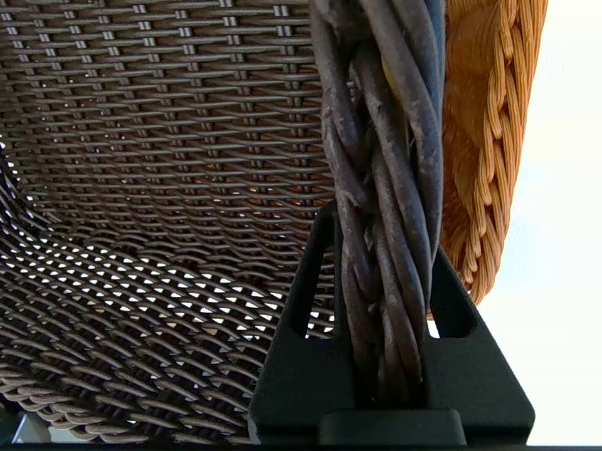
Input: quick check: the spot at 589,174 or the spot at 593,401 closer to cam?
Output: The spot at 589,174
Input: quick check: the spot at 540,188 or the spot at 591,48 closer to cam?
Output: The spot at 591,48
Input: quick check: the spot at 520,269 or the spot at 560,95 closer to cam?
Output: The spot at 560,95
